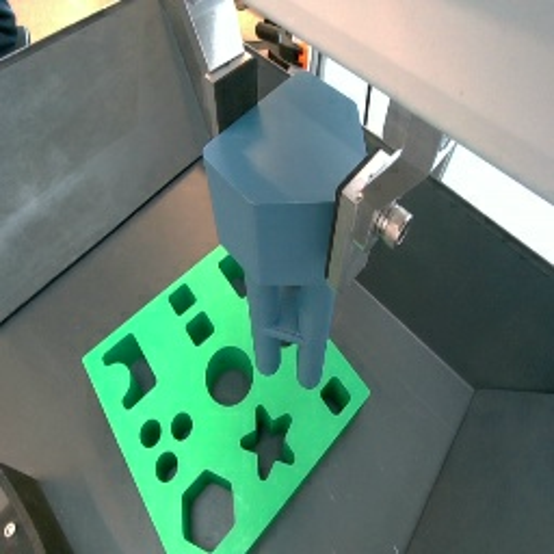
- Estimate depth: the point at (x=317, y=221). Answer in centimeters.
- 13.6 centimeters
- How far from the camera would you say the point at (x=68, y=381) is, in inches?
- 16.3 inches
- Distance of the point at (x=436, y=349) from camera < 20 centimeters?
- No
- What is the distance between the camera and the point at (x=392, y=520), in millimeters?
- 361 millimeters
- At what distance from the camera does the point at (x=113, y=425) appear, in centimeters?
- 34.6 centimeters
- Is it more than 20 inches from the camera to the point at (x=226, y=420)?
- No
